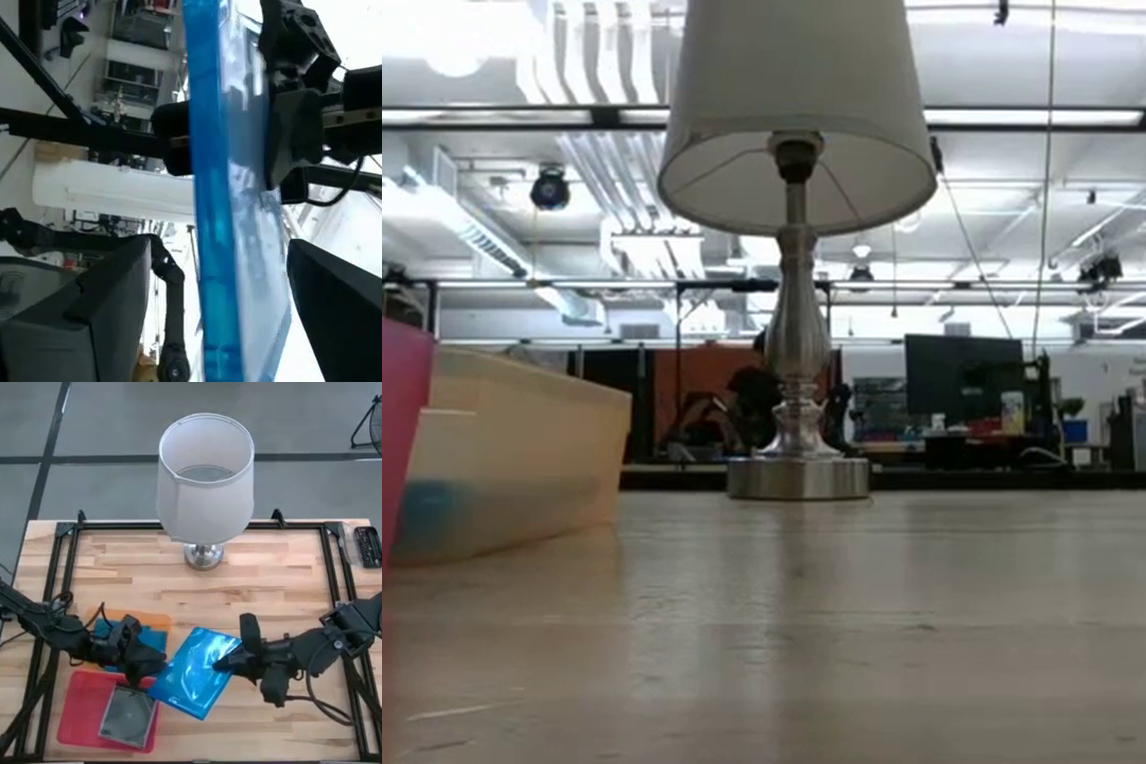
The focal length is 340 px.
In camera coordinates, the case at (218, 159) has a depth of 5 inches.
